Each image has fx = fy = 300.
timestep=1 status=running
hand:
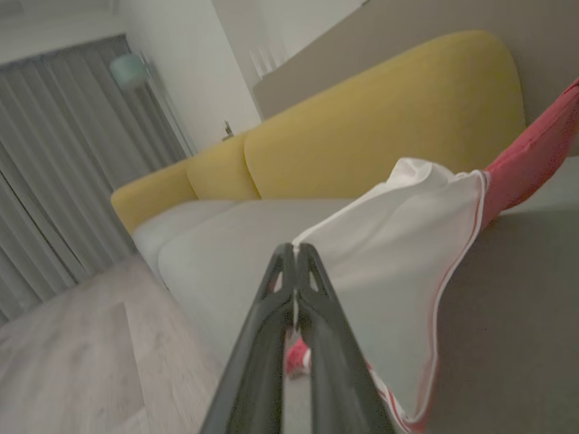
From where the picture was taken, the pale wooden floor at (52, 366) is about 4.7 feet away.
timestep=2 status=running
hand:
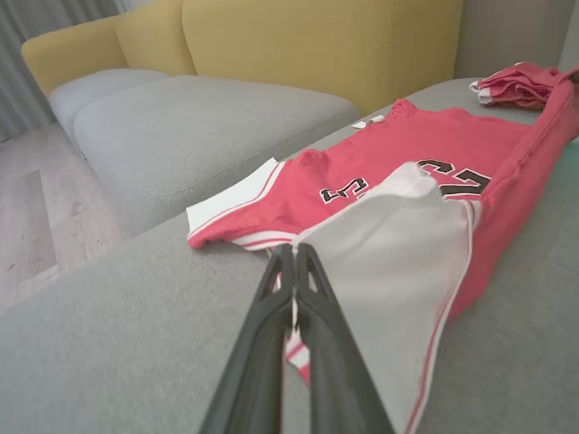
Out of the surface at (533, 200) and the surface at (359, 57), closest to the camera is the surface at (533, 200).
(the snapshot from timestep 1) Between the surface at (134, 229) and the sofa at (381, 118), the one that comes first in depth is the sofa at (381, 118).
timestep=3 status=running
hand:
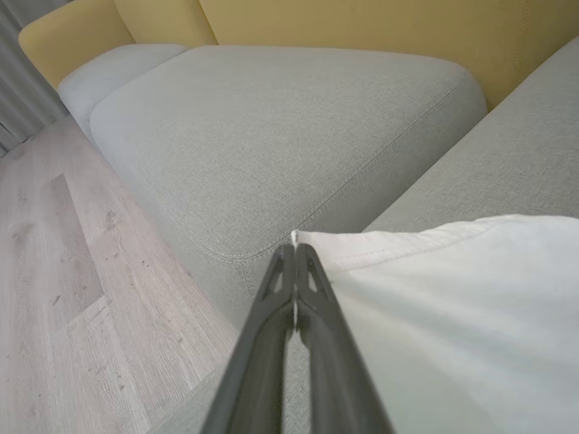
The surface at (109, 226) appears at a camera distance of 3.8 feet.
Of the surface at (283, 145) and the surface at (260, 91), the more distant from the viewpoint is the surface at (260, 91).
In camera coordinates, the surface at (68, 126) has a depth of 7.8 feet.
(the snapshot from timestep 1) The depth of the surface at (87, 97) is 9.6 feet.
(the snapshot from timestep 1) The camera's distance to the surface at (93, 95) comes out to 9.7 feet.
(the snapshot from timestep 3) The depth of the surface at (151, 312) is 2.6 feet.
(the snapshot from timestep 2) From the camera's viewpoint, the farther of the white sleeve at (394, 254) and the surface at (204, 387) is the surface at (204, 387).
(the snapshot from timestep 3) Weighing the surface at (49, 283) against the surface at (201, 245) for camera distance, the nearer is the surface at (201, 245).
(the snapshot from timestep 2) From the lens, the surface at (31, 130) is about 9.0 feet away.
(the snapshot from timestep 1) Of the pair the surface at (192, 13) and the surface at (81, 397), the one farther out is the surface at (192, 13).
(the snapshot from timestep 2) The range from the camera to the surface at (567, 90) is 1.0 feet.
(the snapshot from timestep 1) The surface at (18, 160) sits 8.8 feet from the camera.
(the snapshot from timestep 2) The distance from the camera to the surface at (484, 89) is 1.5 feet.
